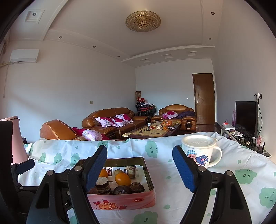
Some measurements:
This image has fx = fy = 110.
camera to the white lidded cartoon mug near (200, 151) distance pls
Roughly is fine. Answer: 0.21 metres.
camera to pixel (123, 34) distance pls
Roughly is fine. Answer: 2.20 metres.
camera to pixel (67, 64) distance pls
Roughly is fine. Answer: 2.04 metres.
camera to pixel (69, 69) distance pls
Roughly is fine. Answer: 2.12 metres.
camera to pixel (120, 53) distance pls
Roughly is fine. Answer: 3.27 metres.
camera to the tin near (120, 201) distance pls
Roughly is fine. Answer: 0.15 metres.
